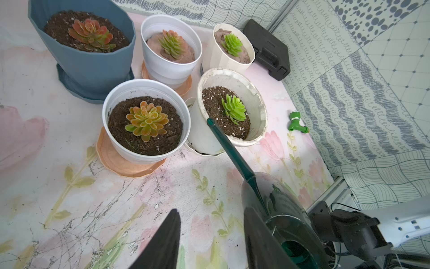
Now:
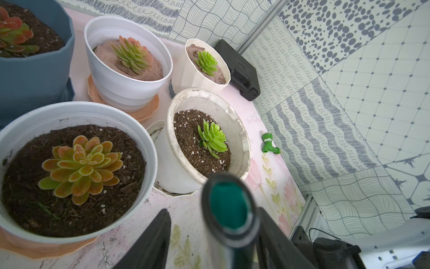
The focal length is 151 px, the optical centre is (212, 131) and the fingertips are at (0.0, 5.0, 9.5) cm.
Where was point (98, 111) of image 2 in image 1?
[152, 86]
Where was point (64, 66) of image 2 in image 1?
[130, 57]
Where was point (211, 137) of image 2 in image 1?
[233, 108]
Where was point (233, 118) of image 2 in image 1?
[253, 92]
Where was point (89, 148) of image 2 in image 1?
[149, 109]
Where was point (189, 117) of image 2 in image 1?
[215, 92]
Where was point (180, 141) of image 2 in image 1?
[207, 110]
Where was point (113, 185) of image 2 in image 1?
[163, 134]
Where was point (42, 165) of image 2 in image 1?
[126, 116]
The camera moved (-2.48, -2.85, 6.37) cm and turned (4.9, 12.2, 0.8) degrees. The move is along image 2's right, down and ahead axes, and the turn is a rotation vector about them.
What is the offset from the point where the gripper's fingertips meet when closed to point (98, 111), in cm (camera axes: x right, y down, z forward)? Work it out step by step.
Same point in image 1: (152, 86)
Lens distortion: small
Corrected for the turn = (152, 86) rotated by (-4.9, -12.2, -0.8) degrees = (112, 97)
Shift in x = 112 − 98 = 14 px
Pixels from centre = 112 − 212 = -100 px
Depth = (focal length × move right − pixels from centre × move ahead) ÷ shift = (151 × (-2.48) − (-100) × 6.37) ÷ 14 = (-374.48 − (-637)) ÷ 14 = 262.52 ÷ 14 = 18.8 cm
Right of the camera ≈ -14.1 cm
Down from the camera ≈ -2.3 cm
Offset = (right, down, depth) − fingertips = (-14.1, -2.3, 18.8) − (0.0, 5.0, 9.5) = (-14.1, -7.3, 9.3) cm
Between the fingers? no
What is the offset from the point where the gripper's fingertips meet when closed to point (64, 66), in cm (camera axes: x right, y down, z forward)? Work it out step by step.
Same point in image 1: (130, 57)
Lens distortion: small
Corrected for the turn = (130, 57) rotated by (-4.9, -12.2, -0.8) degrees = (86, 64)
Shift in x = 86 − 64 = 22 px
Pixels from centre = 86 − 212 = -126 px
Depth = (focal length × move right − pixels from centre × move ahead) ÷ shift = (151 × (-2.48) − (-126) × 6.37) ÷ 22 = (-374.48 − (-802.62)) ÷ 22 = 428.14 ÷ 22 = 19.5 cm
Right of the camera ≈ -19.1 cm
Down from the camera ≈ -7.8 cm
Offset = (right, down, depth) − fingertips = (-19.1, -7.8, 19.5) − (0.0, 5.0, 9.5) = (-19.1, -12.8, 10.0) cm
Between the fingers? no
